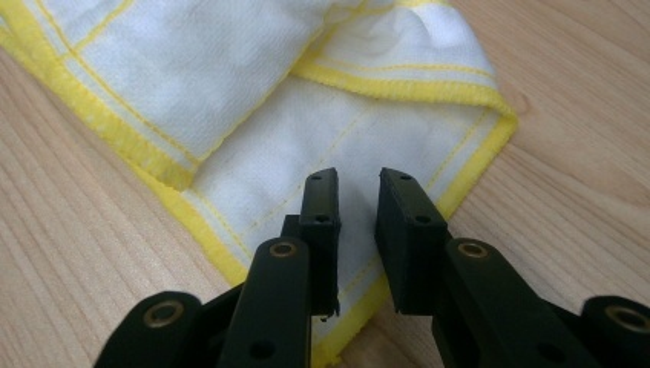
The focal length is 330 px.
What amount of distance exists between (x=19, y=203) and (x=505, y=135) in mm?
174

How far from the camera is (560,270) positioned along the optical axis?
107 mm

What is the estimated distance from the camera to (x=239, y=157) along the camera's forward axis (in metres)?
0.103

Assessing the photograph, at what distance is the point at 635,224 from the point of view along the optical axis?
111mm

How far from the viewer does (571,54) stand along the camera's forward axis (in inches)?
5.27

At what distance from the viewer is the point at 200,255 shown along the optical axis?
0.110m

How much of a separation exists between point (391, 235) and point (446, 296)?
0.061 feet

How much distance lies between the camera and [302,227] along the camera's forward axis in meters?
0.073

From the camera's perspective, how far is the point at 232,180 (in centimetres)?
10.0

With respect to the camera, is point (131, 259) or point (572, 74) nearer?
point (131, 259)

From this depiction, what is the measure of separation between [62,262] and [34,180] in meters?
0.034

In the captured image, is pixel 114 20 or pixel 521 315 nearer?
pixel 521 315

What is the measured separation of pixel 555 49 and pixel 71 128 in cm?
19.4

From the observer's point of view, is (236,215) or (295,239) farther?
(236,215)

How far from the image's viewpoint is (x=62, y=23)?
10.8 cm

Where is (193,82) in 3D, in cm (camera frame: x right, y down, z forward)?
(-4.2, -3.3, 10.8)

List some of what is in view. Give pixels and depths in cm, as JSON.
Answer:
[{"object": "white cloth", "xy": [229, 62], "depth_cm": 11.0}]

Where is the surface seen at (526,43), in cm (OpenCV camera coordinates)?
(8.3, -5.7, 13.6)
